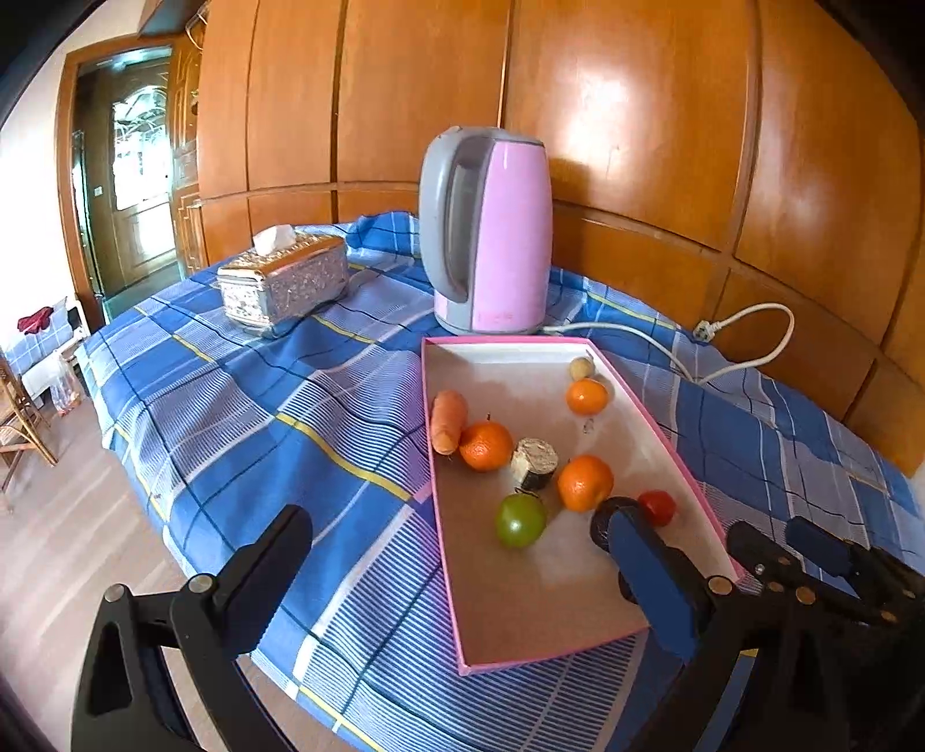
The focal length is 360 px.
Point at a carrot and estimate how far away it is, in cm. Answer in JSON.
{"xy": [448, 419], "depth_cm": 24.6}
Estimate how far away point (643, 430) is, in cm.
28.1
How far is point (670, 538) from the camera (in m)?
0.210
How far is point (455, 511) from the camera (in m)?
0.225
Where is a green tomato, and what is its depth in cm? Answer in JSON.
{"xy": [518, 523], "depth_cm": 19.5}
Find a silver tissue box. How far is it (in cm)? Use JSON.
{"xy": [267, 291], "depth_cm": 37.1}
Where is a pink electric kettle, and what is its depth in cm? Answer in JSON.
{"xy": [486, 194], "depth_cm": 30.8}
